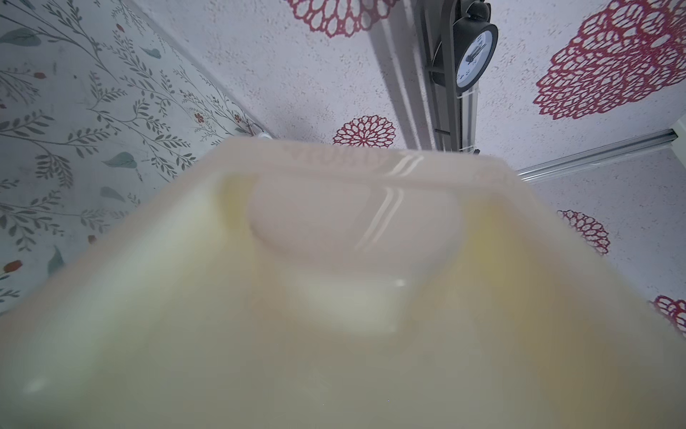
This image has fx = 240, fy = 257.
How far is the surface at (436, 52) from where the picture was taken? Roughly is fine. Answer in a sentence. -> The surface at (436, 52) sits about 402 mm away.
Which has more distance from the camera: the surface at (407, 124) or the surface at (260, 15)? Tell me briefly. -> the surface at (407, 124)
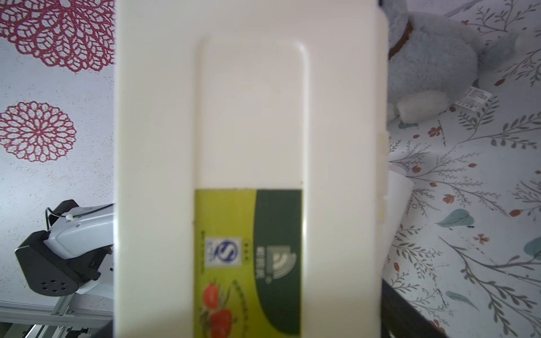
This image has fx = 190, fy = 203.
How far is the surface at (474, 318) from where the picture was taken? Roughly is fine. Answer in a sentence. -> The surface at (474, 318) sits about 186 mm away.
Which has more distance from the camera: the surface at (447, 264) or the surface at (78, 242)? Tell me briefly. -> the surface at (78, 242)
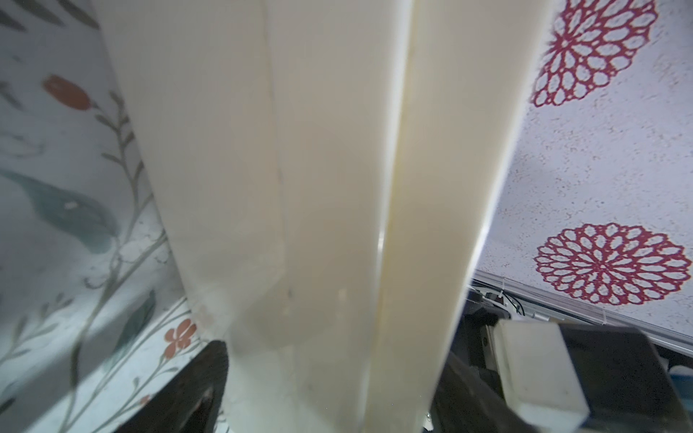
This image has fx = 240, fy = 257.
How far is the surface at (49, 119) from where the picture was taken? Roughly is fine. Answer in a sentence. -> The surface at (49, 119) sits about 67 mm away.
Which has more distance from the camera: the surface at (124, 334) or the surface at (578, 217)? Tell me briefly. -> the surface at (578, 217)
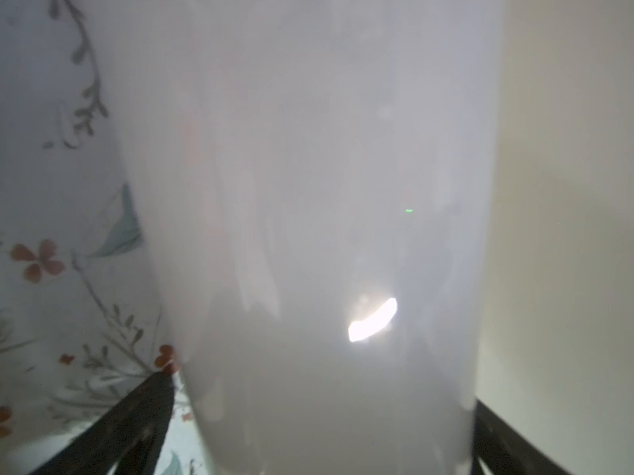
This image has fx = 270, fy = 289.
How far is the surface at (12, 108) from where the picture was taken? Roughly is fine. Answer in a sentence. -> The surface at (12, 108) sits about 62 mm away.
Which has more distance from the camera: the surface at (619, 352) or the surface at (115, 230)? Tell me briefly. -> the surface at (619, 352)
